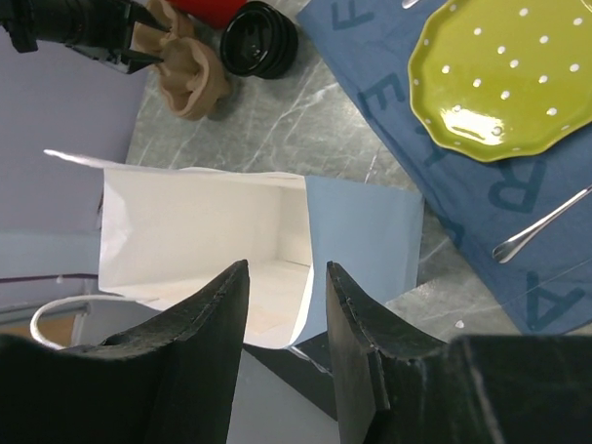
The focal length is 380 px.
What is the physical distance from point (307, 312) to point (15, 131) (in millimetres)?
664

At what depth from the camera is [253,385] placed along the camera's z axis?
0.586 metres

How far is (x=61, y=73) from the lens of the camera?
25.98 inches

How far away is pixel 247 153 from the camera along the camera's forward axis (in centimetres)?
59.9

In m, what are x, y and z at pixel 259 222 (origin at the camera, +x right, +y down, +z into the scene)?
(-0.048, 0.000, 0.513)

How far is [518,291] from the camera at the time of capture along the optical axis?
0.391 m

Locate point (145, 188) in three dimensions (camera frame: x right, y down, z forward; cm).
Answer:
(-14.0, -3.1, 35.6)

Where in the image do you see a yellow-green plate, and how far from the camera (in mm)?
(511, 70), 390 mm

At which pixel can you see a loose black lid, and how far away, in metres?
(259, 38), 0.510 metres

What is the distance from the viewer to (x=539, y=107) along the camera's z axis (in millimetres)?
376

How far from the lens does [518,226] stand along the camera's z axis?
39.1cm

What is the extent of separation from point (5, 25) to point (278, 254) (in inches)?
16.16

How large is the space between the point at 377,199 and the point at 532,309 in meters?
0.211

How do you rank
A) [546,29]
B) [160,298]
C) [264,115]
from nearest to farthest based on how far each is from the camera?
[160,298] < [546,29] < [264,115]

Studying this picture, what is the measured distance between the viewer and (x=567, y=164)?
14.49 inches

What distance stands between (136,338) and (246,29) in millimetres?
522

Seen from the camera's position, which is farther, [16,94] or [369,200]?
[16,94]

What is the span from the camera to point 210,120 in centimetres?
64.5

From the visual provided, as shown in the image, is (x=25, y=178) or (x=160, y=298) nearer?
(x=160, y=298)
